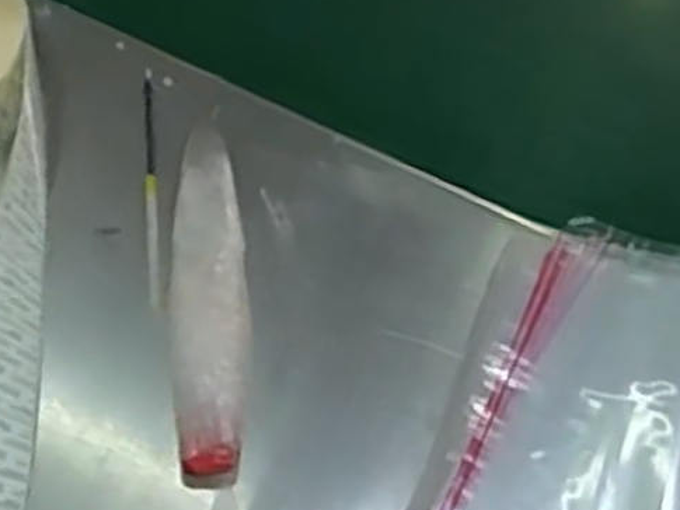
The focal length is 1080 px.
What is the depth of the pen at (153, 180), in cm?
49.4
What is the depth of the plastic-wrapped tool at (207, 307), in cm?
45.9
